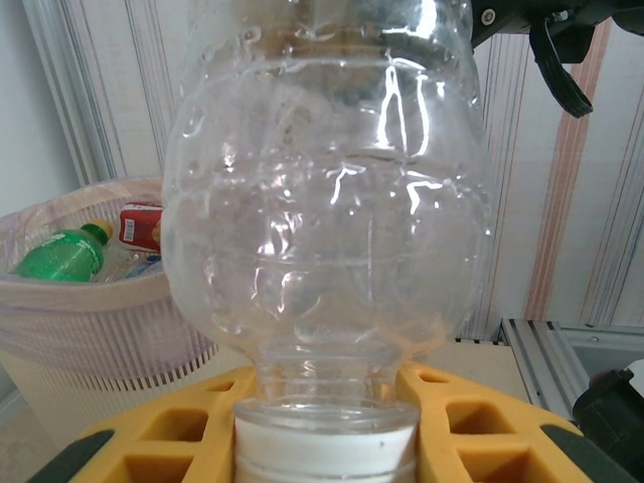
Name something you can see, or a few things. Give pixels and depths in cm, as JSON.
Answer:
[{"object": "pink bag", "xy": [91, 323], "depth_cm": 27.0}]

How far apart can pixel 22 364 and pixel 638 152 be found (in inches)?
29.56

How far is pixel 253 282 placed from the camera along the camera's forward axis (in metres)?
0.082

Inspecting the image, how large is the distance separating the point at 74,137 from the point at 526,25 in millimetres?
719

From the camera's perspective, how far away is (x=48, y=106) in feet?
2.242

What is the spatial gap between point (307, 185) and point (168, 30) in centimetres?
63.0

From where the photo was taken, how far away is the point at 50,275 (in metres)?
0.373

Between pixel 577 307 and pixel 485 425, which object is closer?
pixel 485 425

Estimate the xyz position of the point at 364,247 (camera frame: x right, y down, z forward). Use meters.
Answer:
(0.010, 0.002, 0.081)

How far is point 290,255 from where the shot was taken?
8.1 cm

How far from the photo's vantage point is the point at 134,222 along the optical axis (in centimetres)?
44.9

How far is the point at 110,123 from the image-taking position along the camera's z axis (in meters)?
0.671

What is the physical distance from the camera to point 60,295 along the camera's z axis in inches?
10.24

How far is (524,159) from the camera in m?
0.565

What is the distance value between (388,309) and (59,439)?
0.425m

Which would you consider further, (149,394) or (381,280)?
(149,394)

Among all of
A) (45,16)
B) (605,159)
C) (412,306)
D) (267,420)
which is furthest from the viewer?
(45,16)

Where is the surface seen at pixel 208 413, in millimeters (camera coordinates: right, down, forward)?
(-20, 31, 70)
